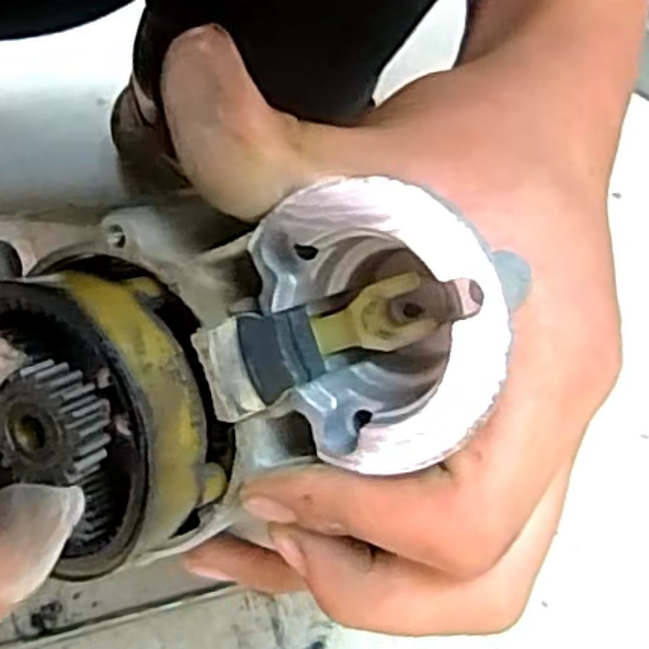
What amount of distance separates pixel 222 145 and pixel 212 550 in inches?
3.55

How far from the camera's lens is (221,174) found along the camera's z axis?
5.83 inches

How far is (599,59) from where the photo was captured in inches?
8.05

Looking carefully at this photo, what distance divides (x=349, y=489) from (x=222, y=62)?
75 mm

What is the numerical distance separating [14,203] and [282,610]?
0.259 metres

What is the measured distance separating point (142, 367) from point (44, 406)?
0.020m

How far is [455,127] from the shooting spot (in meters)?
0.176

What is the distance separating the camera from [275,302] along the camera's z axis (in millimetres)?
158

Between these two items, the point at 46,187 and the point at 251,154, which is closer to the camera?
the point at 251,154

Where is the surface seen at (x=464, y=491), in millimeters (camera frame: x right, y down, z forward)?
(24, 28, 148)

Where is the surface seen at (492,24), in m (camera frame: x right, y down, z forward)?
(0.041, -0.073, 0.220)

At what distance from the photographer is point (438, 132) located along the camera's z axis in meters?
0.175

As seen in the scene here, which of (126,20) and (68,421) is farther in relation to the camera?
(126,20)

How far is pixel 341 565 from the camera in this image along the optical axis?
0.161 metres

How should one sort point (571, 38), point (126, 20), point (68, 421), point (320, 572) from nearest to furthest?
point (68, 421), point (320, 572), point (571, 38), point (126, 20)

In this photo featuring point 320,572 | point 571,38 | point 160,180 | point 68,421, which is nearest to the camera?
point 68,421

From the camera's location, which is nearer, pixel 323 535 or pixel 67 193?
pixel 323 535

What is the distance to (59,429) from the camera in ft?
0.451

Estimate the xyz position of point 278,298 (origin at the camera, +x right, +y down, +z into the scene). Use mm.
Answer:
(-9, -5, 158)

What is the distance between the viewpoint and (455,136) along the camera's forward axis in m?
0.176

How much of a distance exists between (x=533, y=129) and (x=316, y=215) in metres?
0.060

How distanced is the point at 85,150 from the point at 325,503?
1.159 feet

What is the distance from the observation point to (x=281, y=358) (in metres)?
0.159
